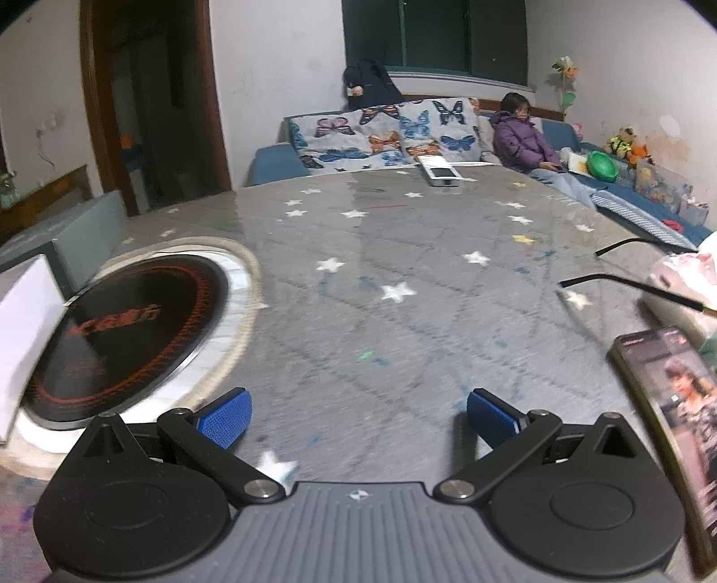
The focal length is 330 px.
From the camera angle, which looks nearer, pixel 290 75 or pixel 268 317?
pixel 268 317

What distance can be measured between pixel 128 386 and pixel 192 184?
3.254 metres

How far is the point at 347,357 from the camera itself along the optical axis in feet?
0.585

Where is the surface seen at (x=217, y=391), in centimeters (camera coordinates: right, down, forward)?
(-7.5, 4.4, 16.2)

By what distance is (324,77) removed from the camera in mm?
1549

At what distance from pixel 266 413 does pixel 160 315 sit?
0.142 m

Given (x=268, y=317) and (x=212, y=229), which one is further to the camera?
(x=212, y=229)

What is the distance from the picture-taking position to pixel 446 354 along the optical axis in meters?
0.175

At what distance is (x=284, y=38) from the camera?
1.350 m

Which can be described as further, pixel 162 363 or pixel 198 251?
pixel 198 251

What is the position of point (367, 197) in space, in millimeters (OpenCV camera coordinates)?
(10, -137, 395)

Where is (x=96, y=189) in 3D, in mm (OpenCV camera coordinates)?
(-1598, -724, 1468)

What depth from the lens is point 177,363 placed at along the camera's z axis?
0.186 meters

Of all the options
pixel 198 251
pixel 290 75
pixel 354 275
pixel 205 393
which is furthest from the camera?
pixel 290 75

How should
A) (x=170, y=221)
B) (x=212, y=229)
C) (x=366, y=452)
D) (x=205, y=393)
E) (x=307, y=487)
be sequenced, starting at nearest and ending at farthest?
1. (x=307, y=487)
2. (x=366, y=452)
3. (x=205, y=393)
4. (x=212, y=229)
5. (x=170, y=221)

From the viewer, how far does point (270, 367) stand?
175mm

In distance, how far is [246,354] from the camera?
18.5 cm

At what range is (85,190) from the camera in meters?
1.411

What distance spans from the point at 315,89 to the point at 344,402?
1.928 m

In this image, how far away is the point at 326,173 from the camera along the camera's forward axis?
1468mm

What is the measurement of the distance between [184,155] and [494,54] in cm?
333.0

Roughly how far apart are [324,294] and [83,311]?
0.247 m

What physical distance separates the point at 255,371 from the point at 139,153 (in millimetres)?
3349
